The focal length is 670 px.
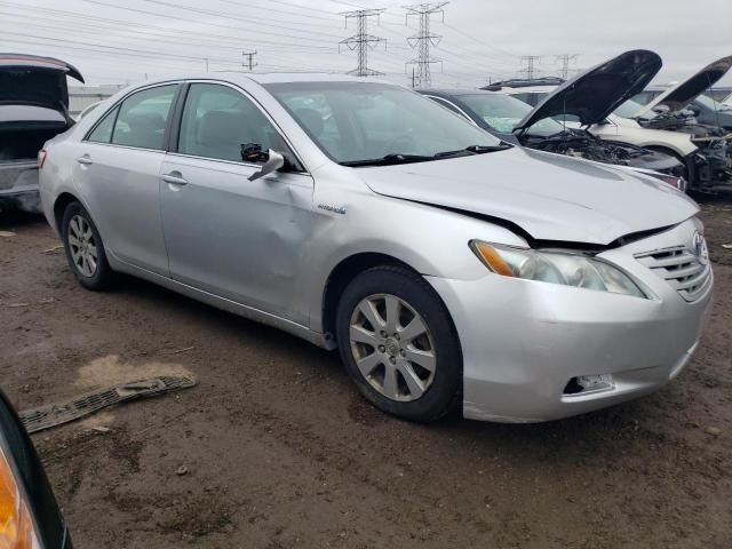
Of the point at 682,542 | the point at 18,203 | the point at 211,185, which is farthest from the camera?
the point at 18,203

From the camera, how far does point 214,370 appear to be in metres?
3.76

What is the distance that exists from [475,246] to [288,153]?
4.02 feet

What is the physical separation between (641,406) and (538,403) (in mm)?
946

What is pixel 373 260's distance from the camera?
3.09m

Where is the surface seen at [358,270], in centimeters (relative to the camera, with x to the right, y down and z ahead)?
(-4, -2, 319)

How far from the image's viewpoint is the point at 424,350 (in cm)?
294

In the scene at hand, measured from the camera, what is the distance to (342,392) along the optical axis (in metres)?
3.48

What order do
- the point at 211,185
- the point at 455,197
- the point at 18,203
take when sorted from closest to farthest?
the point at 455,197, the point at 211,185, the point at 18,203

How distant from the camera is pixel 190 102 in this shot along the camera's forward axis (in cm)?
408

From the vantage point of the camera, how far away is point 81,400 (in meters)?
3.41

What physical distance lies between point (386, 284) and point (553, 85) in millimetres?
9566

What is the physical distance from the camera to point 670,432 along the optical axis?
3.06 meters

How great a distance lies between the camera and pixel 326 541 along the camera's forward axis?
2.38m

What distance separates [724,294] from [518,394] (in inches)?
127

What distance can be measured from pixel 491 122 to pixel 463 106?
39cm

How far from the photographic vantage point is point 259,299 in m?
3.63

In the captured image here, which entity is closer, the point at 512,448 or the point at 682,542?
the point at 682,542

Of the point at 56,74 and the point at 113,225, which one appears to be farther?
the point at 56,74

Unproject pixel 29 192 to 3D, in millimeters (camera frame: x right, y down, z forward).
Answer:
(-3689, -896, 7340)

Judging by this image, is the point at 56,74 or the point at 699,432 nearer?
the point at 699,432

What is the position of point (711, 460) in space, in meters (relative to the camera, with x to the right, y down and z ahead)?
(1.47, 0.79, 2.84)

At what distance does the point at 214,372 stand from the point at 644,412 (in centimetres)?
225
